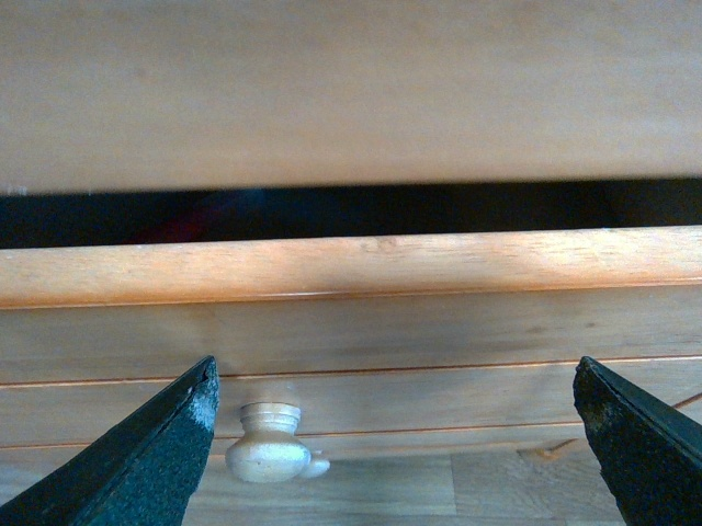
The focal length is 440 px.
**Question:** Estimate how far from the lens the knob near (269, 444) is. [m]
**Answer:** 0.112 m

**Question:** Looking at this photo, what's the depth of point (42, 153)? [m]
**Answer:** 0.072 m

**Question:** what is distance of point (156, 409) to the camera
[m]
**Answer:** 0.078 m

